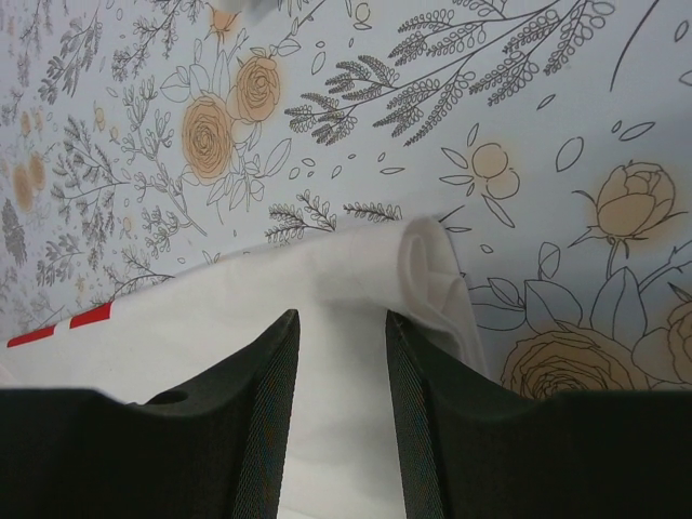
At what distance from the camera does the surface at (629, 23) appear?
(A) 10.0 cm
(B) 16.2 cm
A
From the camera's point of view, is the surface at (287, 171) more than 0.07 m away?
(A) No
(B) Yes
B
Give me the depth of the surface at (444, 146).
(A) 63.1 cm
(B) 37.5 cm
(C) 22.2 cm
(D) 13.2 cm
D
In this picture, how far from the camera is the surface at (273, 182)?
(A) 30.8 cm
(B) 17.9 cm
B
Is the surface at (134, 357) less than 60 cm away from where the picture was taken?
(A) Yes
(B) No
A
